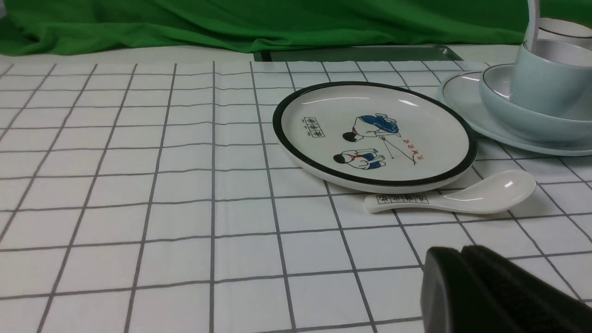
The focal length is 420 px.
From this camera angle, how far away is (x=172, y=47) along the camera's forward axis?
0.570m

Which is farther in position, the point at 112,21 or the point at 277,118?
the point at 112,21

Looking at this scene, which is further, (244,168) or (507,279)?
(244,168)

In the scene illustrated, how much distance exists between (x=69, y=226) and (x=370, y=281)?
21.3 centimetres

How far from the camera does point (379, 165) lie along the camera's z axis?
369mm

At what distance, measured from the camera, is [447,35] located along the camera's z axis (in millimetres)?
641

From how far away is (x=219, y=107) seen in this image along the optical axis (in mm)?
447

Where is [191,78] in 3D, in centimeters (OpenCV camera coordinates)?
(-12.6, -11.1, 49.8)

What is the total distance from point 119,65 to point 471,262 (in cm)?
50.9

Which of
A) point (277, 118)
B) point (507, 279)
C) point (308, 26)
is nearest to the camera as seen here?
point (507, 279)

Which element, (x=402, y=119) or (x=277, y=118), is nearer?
(x=277, y=118)

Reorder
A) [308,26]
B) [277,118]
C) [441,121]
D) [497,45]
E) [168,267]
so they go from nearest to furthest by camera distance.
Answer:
[168,267] → [277,118] → [441,121] → [308,26] → [497,45]

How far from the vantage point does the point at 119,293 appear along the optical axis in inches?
10.04

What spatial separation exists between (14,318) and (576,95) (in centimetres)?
46.7

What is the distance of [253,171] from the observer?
1.180 feet

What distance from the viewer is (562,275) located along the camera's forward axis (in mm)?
289

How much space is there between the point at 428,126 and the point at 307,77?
0.170 m

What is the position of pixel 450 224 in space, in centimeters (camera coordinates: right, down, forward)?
(11.8, 4.1, 32.3)

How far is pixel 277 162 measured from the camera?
37.4 cm

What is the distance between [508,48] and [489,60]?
76 millimetres

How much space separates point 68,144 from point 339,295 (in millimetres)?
277

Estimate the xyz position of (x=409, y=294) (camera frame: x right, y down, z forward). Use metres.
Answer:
(0.072, 0.079, 0.267)

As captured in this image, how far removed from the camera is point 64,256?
0.275m
